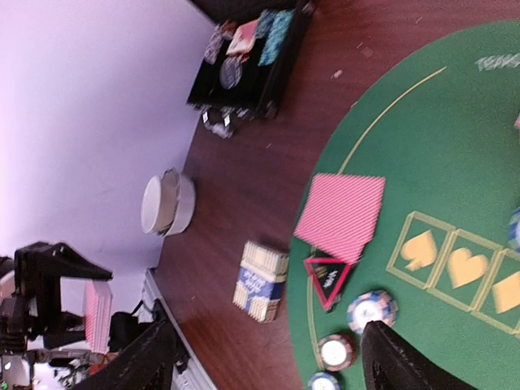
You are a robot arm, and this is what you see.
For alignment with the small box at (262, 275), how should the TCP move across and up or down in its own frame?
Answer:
Go 4 millimetres left and 138 millimetres down.
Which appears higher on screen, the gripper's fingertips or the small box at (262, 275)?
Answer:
The small box at (262, 275) is higher in the photo.
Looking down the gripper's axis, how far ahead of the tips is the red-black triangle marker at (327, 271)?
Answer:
152 millimetres or so.
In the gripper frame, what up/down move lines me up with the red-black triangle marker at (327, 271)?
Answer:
Shift 94 millimetres down.
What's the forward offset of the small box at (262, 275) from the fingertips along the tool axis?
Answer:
I'd say 199 millimetres.
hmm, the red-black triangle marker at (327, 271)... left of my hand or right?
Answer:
That's right.
